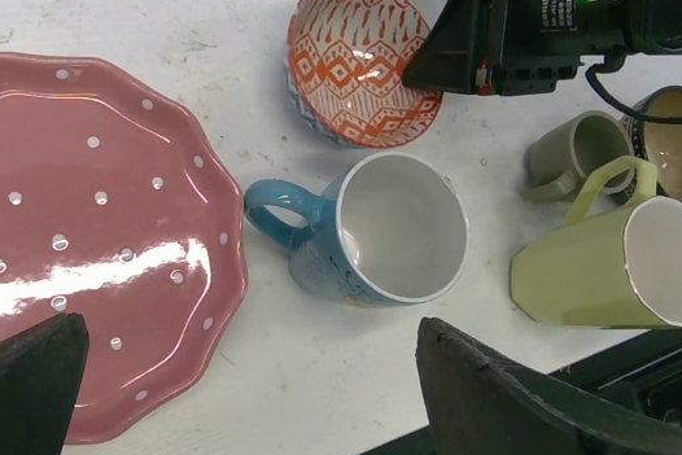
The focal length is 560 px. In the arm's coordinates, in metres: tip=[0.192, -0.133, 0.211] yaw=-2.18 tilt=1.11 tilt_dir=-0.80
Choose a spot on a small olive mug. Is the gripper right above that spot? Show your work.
Small olive mug: at (572, 152)
Going straight down, the gripper lands at: (157, 346)
Offset right in the picture ≈ 0.300 m
Offset up in the picture ≈ 0.150 m
Picture right, in the arm's axes = (cos(yaw), sin(yaw)) = (cos(-2.18), sin(-2.18)) = (-0.572, -0.820)
Picture up, in the arm's axes = (-sin(yaw), cos(yaw)) = (0.820, -0.572)
Move = offset right × picture right + offset up × picture up = 0.300 × (-0.572, -0.820) + 0.150 × (0.820, -0.572) = (-0.049, -0.332) m
Target = tip + move = (0.192, -0.133) + (-0.049, -0.332) = (0.143, -0.465) m
Distance to move = √((-0.049)² + (-0.332)²) = 0.336 m
Lined up (within 0.02 m)? 0.336 ≥ 0.02, so no
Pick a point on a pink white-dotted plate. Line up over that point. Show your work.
Pink white-dotted plate: at (27, 236)
Going straight down, the gripper lands at: (157, 346)
Offset right in the picture ≈ -0.067 m
Offset up in the picture ≈ 0.054 m
Picture right, in the arm's axes = (cos(yaw), sin(yaw)) = (cos(-2.18), sin(-2.18)) = (-0.572, -0.820)
Picture up, in the arm's axes = (-sin(yaw), cos(yaw)) = (0.820, -0.572)
Move = offset right × picture right + offset up × picture up = -0.067 × (-0.572, -0.820) + 0.054 × (0.820, -0.572) = (0.083, 0.024) m
Target = tip + move = (0.192, -0.133) + (0.083, 0.024) = (0.275, -0.109) m
Distance to move = √(0.083² + 0.024²) = 0.086 m
Lined up before the move (within 0.02 m)? 0.086 ≥ 0.02, so no
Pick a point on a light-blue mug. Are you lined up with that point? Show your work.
Light-blue mug: at (377, 230)
Going straight down, the gripper lands at: (157, 346)
Offset right in the picture ≈ 0.140 m
Offset up in the picture ≈ 0.078 m
Picture right, in the arm's axes = (cos(yaw), sin(yaw)) = (cos(-2.18), sin(-2.18)) = (-0.572, -0.820)
Picture up, in the arm's axes = (-sin(yaw), cos(yaw)) = (0.820, -0.572)
Move = offset right × picture right + offset up × picture up = 0.140 × (-0.572, -0.820) + 0.078 × (0.820, -0.572) = (-0.016, -0.159) m
Target = tip + move = (0.192, -0.133) + (-0.016, -0.159) = (0.176, -0.292) m
Distance to move = √((-0.016)² + (-0.159)²) = 0.160 m
Lined up (within 0.02 m)? 0.160 ≥ 0.02, so no
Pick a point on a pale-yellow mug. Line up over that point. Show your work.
Pale-yellow mug: at (617, 262)
Going straight down, the gripper lands at: (157, 346)
Offset right in the picture ≈ 0.268 m
Offset up in the picture ≈ 0.055 m
Picture right, in the arm's axes = (cos(yaw), sin(yaw)) = (cos(-2.18), sin(-2.18)) = (-0.572, -0.820)
Picture up, in the arm's axes = (-sin(yaw), cos(yaw)) = (0.820, -0.572)
Move = offset right × picture right + offset up × picture up = 0.268 × (-0.572, -0.820) + 0.055 × (0.820, -0.572) = (-0.108, -0.251) m
Target = tip + move = (0.192, -0.133) + (-0.108, -0.251) = (0.084, -0.384) m
Distance to move = √((-0.108)² + (-0.251)²) = 0.273 m
Lined up before the move (within 0.02 m)? 0.273 ≥ 0.02, so no
